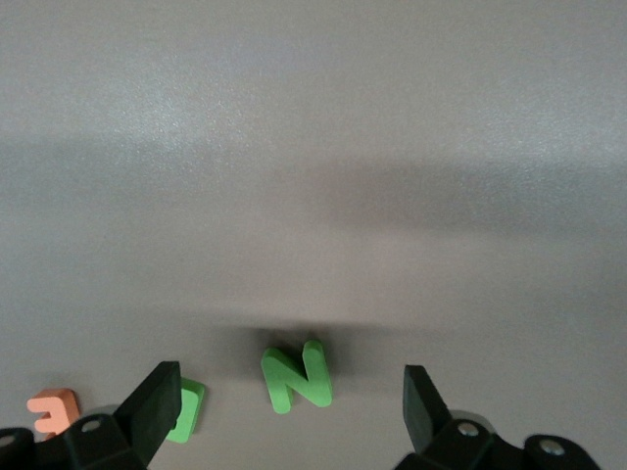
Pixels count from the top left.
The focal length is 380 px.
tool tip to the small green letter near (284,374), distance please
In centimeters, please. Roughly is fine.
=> 2
